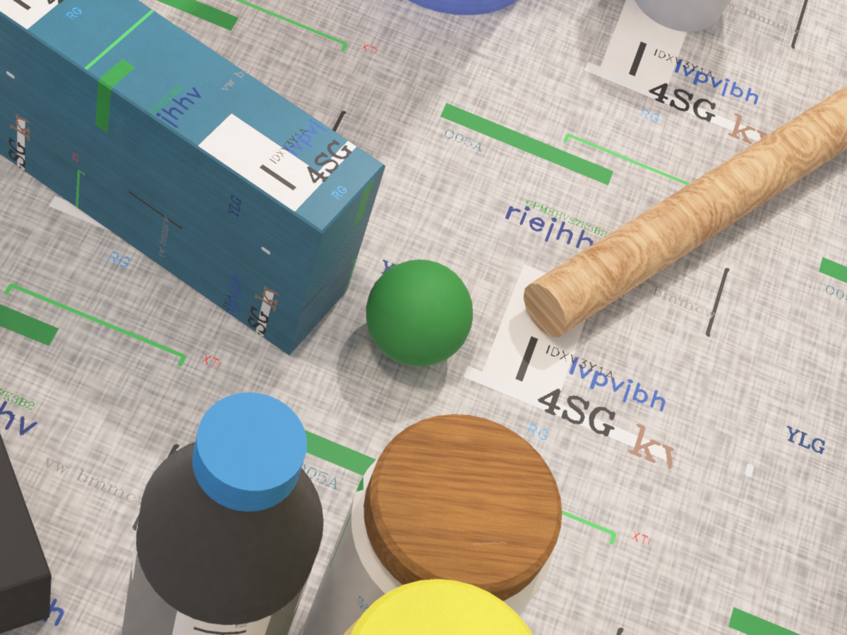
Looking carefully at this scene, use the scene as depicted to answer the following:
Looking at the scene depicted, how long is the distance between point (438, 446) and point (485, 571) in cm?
4.2

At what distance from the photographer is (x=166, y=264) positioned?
66.5 cm

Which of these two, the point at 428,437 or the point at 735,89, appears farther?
the point at 735,89

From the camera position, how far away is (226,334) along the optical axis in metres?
0.659

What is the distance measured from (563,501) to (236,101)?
198 millimetres

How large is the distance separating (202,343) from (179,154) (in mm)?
85

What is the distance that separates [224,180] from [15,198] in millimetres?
117

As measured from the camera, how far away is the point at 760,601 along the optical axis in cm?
64.5

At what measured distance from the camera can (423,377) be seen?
2.189ft

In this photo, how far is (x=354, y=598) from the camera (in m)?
0.515

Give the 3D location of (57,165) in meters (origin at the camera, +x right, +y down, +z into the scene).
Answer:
(-0.145, -0.060, 0.661)

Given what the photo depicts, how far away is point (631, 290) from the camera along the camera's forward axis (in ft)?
2.332

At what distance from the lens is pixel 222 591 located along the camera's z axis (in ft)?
1.567

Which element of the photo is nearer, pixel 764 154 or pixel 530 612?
pixel 530 612

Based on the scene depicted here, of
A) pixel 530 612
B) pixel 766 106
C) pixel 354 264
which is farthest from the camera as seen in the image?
pixel 766 106

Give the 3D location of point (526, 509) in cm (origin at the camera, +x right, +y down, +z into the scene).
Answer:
(3.1, 5.7, 49.6)

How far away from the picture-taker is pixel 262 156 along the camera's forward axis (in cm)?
59.9

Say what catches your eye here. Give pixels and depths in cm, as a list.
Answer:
- jar (443,520): 48.9 cm
- ball (419,312): 63.6 cm
